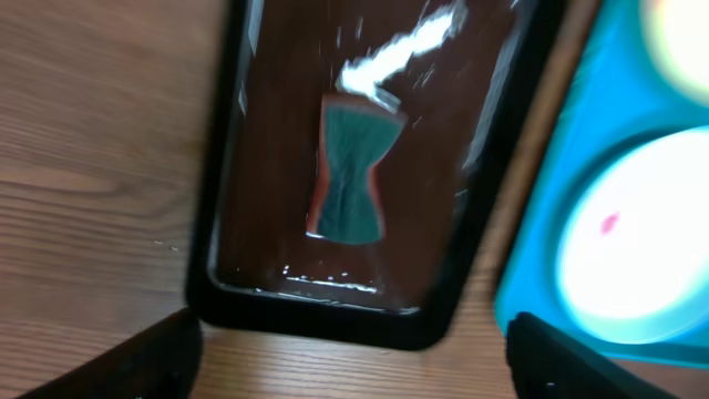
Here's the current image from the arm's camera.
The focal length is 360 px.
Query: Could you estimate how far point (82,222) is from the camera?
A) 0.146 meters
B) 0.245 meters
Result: B)
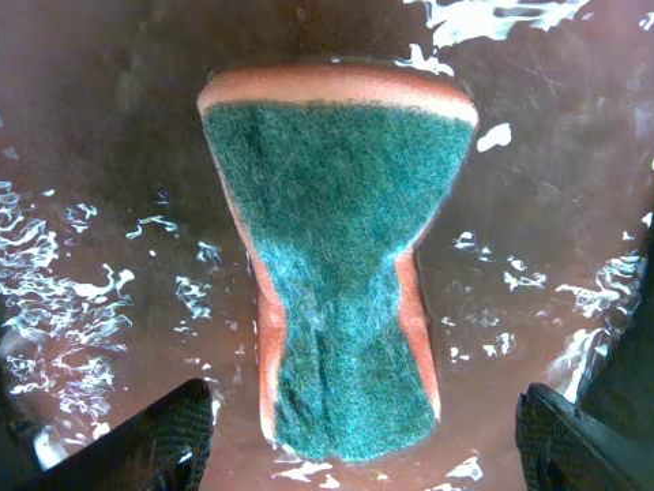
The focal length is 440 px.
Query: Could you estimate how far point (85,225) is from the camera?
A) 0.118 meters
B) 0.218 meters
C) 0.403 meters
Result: A)
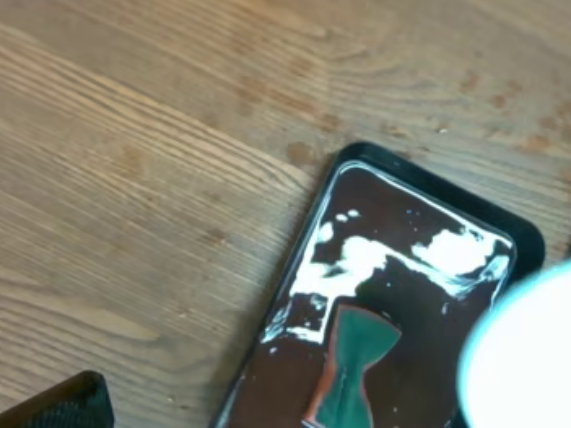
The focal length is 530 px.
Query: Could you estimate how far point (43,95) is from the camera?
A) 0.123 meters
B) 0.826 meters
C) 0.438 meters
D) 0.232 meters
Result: C)
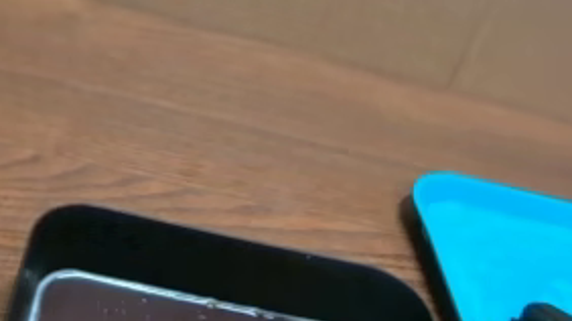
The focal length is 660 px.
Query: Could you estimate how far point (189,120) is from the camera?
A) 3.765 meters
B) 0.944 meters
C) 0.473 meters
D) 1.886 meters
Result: C)
